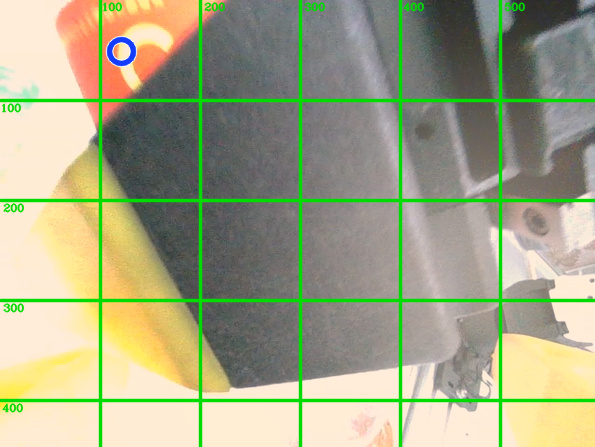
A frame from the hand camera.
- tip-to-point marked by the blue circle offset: Left by 3.6 cm, up by 7.1 cm, forward by 0.7 cm
